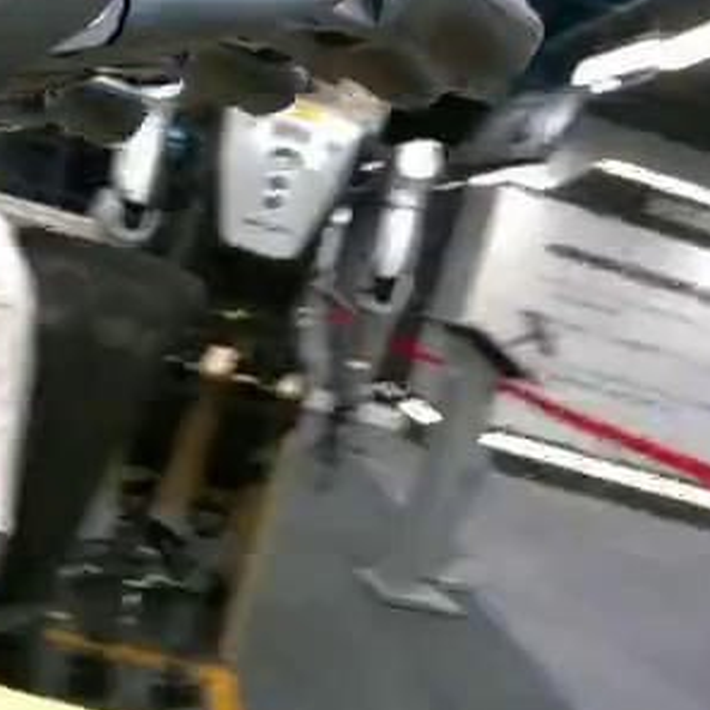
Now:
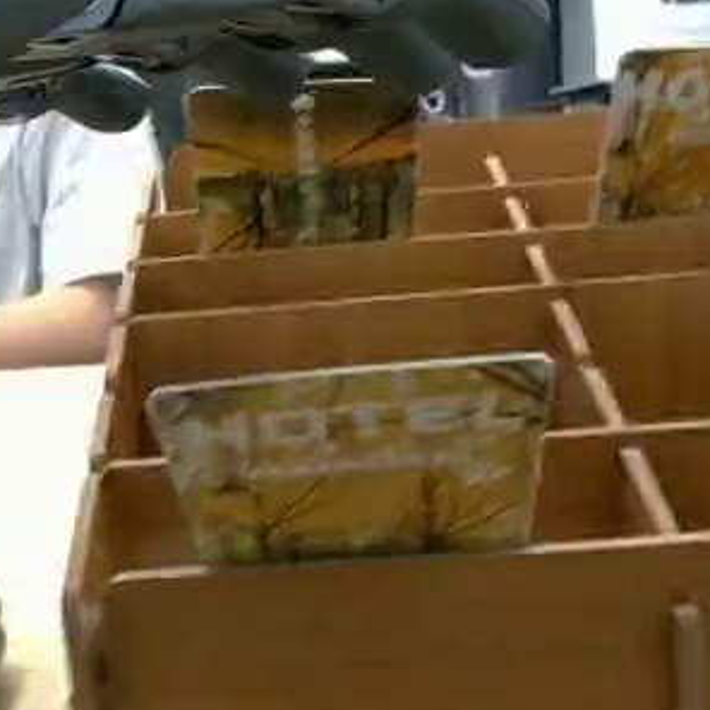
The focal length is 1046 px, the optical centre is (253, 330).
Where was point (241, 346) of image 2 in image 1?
out of view
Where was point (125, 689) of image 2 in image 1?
out of view
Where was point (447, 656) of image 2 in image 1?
out of view
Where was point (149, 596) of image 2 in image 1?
out of view
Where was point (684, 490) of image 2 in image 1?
out of view
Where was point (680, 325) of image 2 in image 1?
out of view
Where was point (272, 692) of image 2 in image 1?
out of view
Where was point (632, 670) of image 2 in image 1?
out of view
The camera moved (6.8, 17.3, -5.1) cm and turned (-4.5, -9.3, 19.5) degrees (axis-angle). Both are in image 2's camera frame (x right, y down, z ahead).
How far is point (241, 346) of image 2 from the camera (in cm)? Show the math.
Same point in image 1: out of view, so can't triangulate
Depth by eye ≈ 21.3 cm
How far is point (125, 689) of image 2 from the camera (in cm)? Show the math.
Same point in image 1: out of view, so can't triangulate
Depth by eye ≈ 15.7 cm
